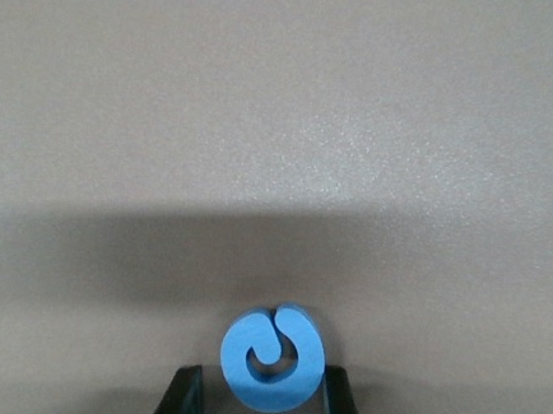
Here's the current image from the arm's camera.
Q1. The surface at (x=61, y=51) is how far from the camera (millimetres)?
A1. Roughly 161 millimetres.

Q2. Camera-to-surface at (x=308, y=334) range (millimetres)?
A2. Roughly 146 millimetres.

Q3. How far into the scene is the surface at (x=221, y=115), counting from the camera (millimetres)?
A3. Roughly 158 millimetres.

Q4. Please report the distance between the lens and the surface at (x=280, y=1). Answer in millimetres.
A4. Roughly 158 millimetres.

